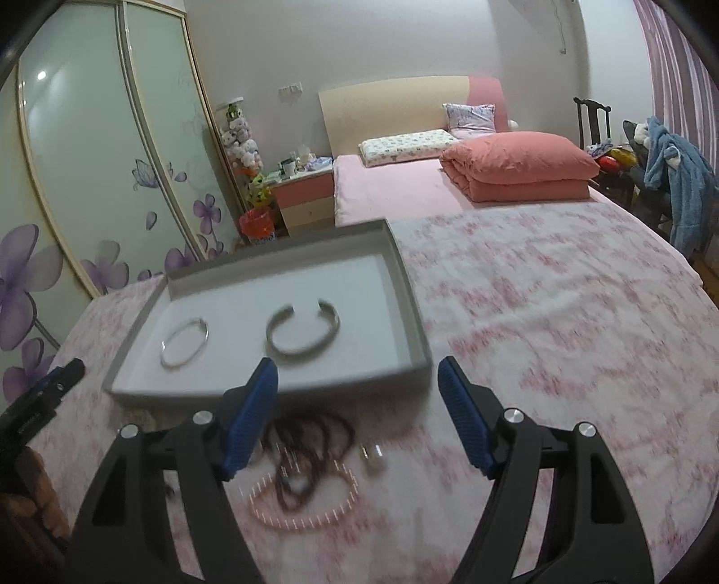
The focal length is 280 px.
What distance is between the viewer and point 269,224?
1943 millimetres

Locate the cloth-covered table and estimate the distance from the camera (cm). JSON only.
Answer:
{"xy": [562, 315], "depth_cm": 19.7}

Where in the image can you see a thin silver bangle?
(185,344)

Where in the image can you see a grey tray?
(405, 288)

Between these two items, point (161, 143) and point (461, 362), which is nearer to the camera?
point (461, 362)

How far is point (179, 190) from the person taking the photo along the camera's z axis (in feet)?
4.357

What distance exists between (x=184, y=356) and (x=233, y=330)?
0.213 ft

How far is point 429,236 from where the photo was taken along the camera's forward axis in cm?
33.1

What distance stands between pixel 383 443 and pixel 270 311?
0.178 metres

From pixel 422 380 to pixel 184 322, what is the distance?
0.940 ft

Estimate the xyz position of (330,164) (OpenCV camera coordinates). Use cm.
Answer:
(-20.6, -94.6, 186.7)

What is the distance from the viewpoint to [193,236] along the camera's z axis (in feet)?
4.741

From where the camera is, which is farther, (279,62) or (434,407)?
(279,62)

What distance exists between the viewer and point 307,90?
166.3 cm

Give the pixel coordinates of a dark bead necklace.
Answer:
(306,454)

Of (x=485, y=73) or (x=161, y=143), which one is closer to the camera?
(x=161, y=143)

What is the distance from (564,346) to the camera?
17.4cm

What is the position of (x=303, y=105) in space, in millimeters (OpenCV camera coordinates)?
(-418, -1440, 1734)

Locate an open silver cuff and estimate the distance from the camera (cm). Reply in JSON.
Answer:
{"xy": [304, 335], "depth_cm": 24.4}

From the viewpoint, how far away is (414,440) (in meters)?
0.155

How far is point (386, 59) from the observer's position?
5.003 ft

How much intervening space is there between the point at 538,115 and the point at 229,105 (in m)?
2.624

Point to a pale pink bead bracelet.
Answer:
(308, 520)
